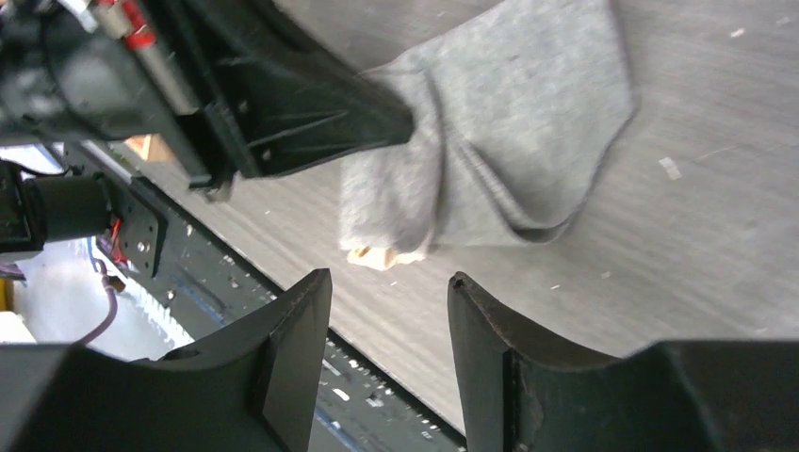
How far should you strafe to line up with the grey cloth at (514, 89) in cm? Roughly is fine. Answer: right by 6
What is the depth gap between the gripper fingertips and the grey cloth at (514, 89), along the approach direction only in cm? Roughly is fine. Leave out the unit. Answer: 9
